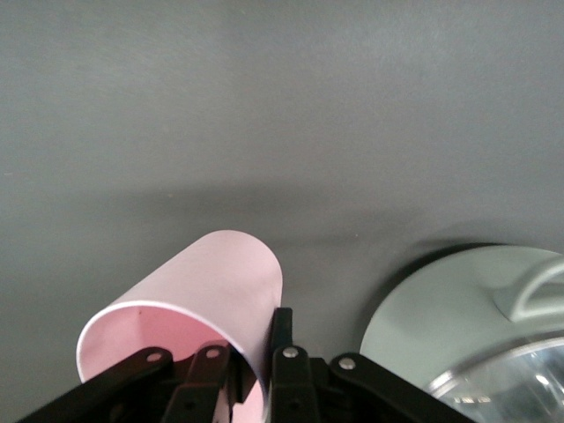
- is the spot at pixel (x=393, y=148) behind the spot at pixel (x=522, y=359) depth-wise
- Yes.
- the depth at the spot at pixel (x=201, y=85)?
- 27.9 cm.
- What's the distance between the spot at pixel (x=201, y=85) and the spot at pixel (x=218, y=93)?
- 1.6 cm.
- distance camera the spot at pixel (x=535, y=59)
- 25.7 cm.
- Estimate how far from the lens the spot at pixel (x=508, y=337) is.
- 19.6 cm.
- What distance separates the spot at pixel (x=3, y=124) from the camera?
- 30.0 cm.
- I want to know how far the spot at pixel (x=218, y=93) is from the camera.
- 28.0 cm.
